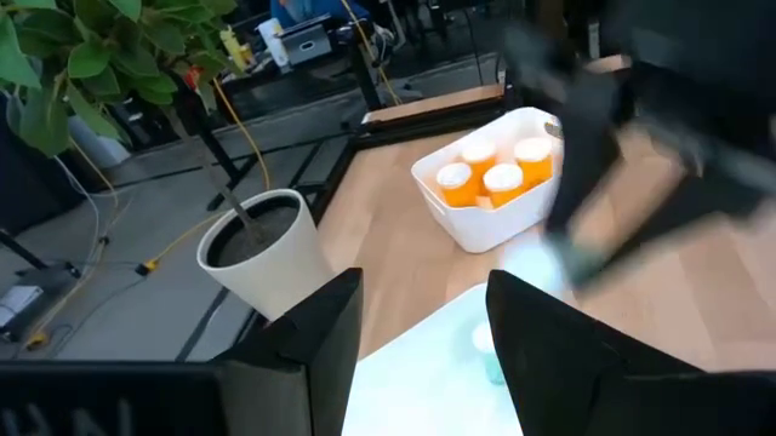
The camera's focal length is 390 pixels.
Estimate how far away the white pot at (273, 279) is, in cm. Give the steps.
Real size ≈ 11.6 cm
Edge pixels: (224, 286), (312, 221)
Size in pixels = √((312 − 224)² + (286 − 221)²) = 109 px
Depth = focal length × real size / size in pixels = 390 × 11.6 / 109 = 41.5 cm
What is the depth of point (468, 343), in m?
0.366
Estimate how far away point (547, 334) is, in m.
0.073
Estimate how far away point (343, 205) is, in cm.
67.9
